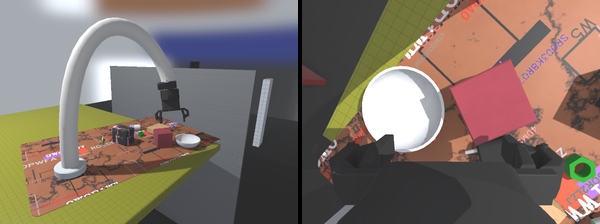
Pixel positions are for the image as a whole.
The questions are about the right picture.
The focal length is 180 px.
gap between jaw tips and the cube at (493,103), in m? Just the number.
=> 0.054
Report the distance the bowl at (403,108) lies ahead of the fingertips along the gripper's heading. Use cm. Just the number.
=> 9.2
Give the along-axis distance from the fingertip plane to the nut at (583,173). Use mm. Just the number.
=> 47
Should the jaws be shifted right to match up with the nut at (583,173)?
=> yes
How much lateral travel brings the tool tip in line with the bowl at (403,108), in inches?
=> left by 2.2
